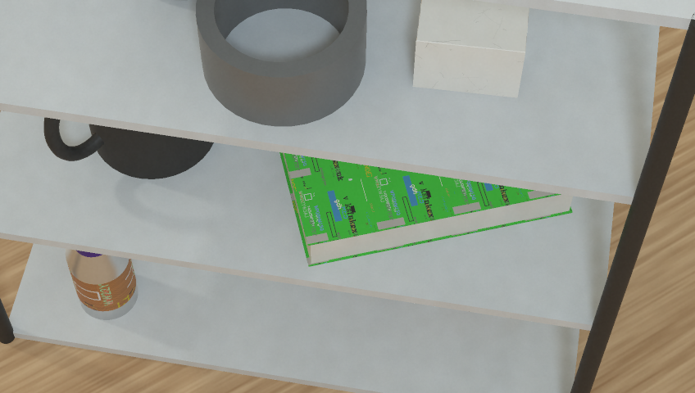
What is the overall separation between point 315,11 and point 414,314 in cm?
33.3

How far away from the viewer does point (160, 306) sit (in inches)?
45.46

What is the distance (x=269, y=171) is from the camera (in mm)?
1031

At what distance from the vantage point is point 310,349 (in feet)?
3.728

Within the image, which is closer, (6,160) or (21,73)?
(21,73)

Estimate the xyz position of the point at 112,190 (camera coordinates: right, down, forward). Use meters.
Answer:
(-0.160, -0.004, 1.022)

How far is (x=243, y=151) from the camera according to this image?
103.9 cm

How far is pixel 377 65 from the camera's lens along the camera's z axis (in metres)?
0.881

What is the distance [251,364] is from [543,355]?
22.2cm

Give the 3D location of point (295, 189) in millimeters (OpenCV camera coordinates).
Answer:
(-34, -5, 989)

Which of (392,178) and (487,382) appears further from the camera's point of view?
(487,382)

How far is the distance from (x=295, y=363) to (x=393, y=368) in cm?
7.4

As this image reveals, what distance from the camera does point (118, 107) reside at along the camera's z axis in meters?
0.864

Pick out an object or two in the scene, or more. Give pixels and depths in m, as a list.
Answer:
- block [470, 47]: 0.833 m
- bottle [102, 283]: 1.099 m

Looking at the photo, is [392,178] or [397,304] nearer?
[392,178]

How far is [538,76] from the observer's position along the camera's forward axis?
2.877 ft

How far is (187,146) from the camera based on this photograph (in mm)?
1009

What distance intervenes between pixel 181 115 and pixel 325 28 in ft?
0.341
